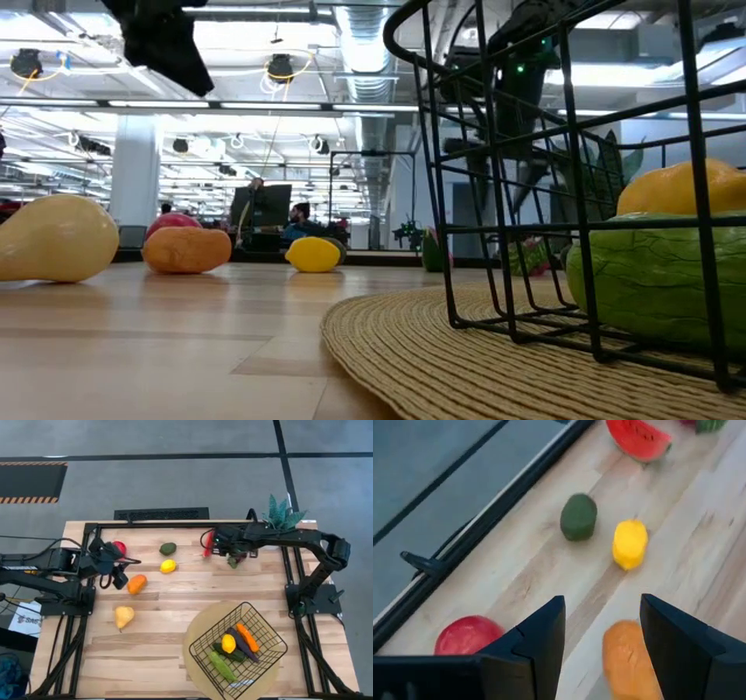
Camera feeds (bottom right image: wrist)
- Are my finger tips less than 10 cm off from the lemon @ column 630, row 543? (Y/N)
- N
